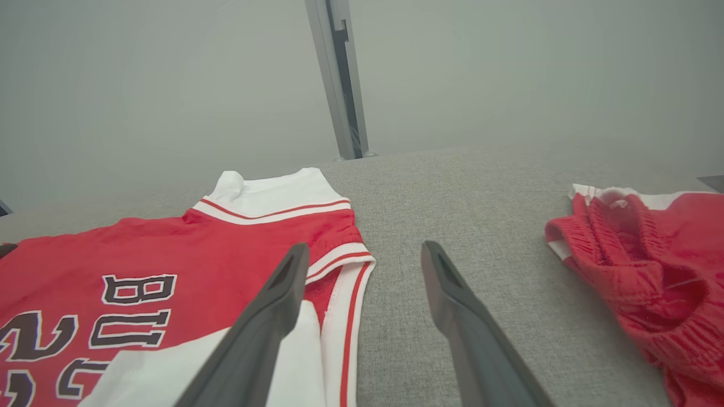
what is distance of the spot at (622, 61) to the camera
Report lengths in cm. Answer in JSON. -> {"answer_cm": 52.3}
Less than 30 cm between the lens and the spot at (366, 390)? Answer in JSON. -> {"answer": true}
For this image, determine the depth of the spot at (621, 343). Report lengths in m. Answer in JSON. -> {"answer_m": 0.140}
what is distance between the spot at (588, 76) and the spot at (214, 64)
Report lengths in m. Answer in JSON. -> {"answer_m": 0.756}
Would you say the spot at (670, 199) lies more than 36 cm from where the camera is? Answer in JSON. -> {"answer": false}
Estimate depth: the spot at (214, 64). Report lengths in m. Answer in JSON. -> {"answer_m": 0.551}
